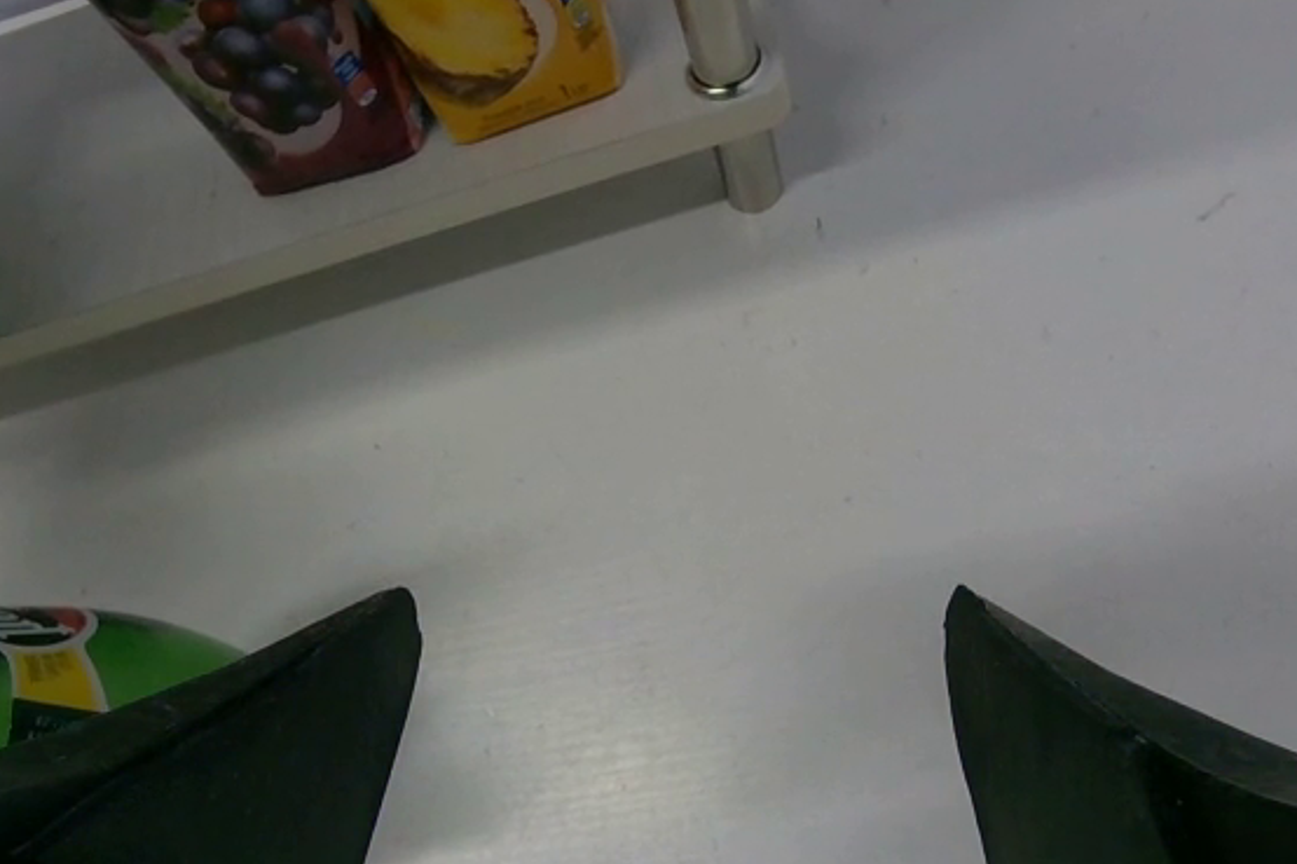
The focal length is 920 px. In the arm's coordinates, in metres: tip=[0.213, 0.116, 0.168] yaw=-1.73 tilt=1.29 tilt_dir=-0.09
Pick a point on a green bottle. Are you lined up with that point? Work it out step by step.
Green bottle: at (26, 673)
Spot straight below the gripper: (815, 759)
Error right in the picture ~ -0.174 m
Error up in the picture ~ 0.007 m
Picture right, in the arm's axes = (cos(yaw), sin(yaw)) = (cos(-1.73), sin(-1.73)) = (-0.159, -0.987)
Picture up, in the arm's axes = (-sin(yaw), cos(yaw)) = (0.987, -0.159)
Move = error right * picture right + error up * picture up = -0.174 * (-0.159, -0.987) + 0.007 * (0.987, -0.159) = (0.035, 0.171) m
Goal = tip + move = (0.213, 0.116) + (0.035, 0.171) = (0.248, 0.287) m
Length of the move = sqrt(0.035**2 + 0.171**2) = 0.175 m
Lined up (within 0.02 m)? 0.175 >= 0.02, so no
